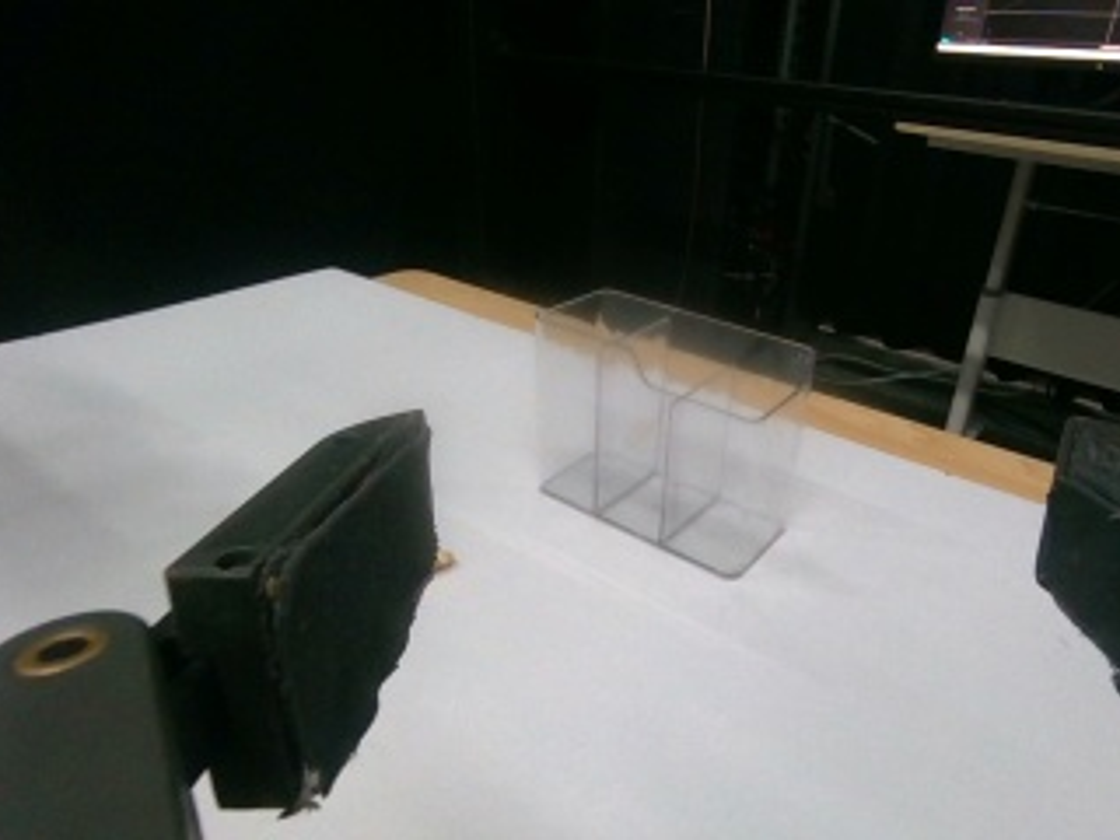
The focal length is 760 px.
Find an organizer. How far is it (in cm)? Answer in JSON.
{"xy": [673, 428], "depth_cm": 34.3}
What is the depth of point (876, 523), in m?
0.410
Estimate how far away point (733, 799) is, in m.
0.258
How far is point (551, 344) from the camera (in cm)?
37.1
